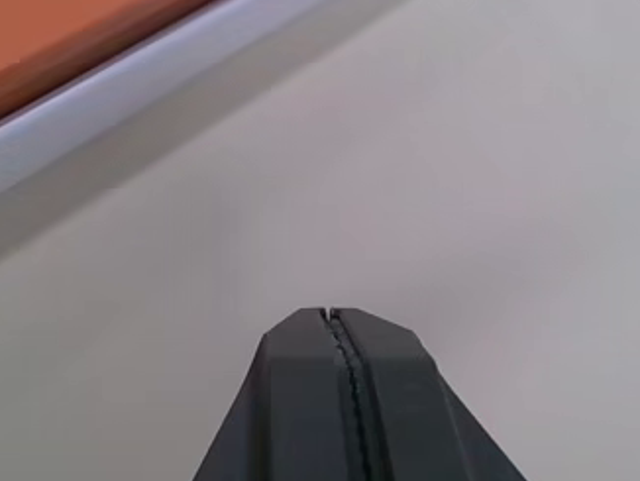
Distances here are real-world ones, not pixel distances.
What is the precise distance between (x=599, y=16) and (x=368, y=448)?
19.8 centimetres

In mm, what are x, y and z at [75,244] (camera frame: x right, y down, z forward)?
(-50, 1, 156)

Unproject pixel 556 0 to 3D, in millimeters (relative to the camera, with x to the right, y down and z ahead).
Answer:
(66, -67, 228)

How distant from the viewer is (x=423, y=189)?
188 mm

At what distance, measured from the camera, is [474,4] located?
217 millimetres

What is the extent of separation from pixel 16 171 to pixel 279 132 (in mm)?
60

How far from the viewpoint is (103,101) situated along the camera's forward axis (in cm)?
16.1

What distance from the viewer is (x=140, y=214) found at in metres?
0.16

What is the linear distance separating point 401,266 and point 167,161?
0.06 metres

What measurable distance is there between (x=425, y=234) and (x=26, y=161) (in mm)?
90

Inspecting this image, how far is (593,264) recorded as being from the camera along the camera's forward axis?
0.19m

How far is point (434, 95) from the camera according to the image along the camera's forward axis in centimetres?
20.0

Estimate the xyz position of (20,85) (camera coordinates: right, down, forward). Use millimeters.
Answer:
(-57, -30, 146)

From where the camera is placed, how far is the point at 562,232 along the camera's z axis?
195 mm

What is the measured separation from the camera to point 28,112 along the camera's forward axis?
0.15 m

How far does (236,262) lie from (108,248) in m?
0.03

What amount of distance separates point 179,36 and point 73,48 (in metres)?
0.02

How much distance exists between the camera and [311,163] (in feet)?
0.59
